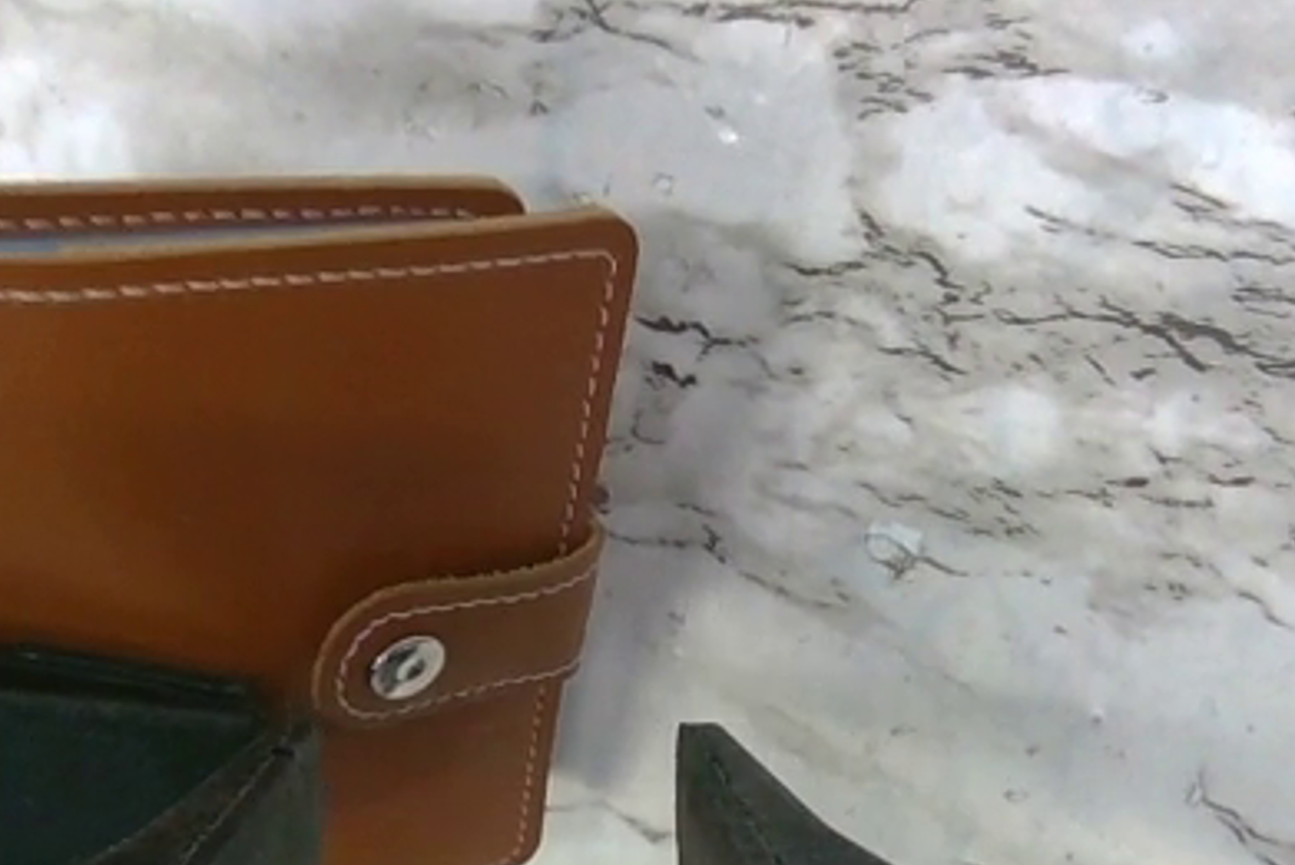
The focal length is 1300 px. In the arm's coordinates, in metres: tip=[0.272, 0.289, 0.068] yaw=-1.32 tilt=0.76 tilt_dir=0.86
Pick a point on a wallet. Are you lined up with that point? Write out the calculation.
Wallet: at (263, 429)
Spot straight below the gripper: (674, 633)
Offset right in the image ≈ -0.015 m
Offset up in the image ≈ 0.040 m
Image right, in the arm's axes = (cos(yaw), sin(yaw)) = (cos(-1.32), sin(-1.32)) = (0.248, -0.969)
Image up, in the arm's axes = (-sin(yaw), cos(yaw)) = (0.969, 0.248)
Move = offset right × image right + offset up × image up = -0.015 × (0.248, -0.969) + 0.040 × (0.969, 0.248) = (0.035, 0.024) m
Goal = tip + move = (0.272, 0.289) + (0.035, 0.024) = (0.307, 0.313) m
Distance to move = √(0.035² + 0.024²) = 0.042 m
Lined up (within 0.02 m)? 0.042 ≥ 0.02, so no
